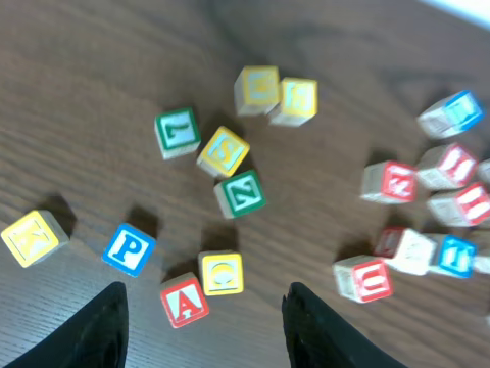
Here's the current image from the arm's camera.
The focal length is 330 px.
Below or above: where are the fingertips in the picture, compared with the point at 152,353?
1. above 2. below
1. above
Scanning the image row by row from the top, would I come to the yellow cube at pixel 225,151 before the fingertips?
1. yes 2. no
1. yes
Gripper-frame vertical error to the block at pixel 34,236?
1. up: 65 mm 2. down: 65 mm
2. down: 65 mm
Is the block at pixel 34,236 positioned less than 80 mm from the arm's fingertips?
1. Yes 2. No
2. No
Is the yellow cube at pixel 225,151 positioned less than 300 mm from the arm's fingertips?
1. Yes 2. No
1. Yes
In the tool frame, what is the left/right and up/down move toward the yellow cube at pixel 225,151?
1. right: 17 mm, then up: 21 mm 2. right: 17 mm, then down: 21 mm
2. right: 17 mm, then down: 21 mm
